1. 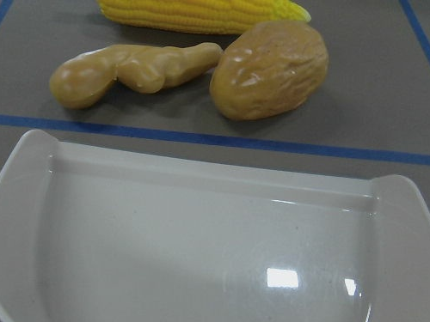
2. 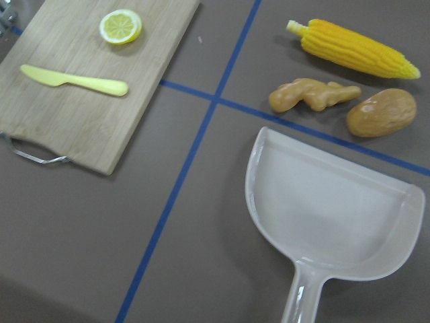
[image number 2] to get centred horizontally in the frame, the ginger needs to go left.
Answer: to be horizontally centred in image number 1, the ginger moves right.
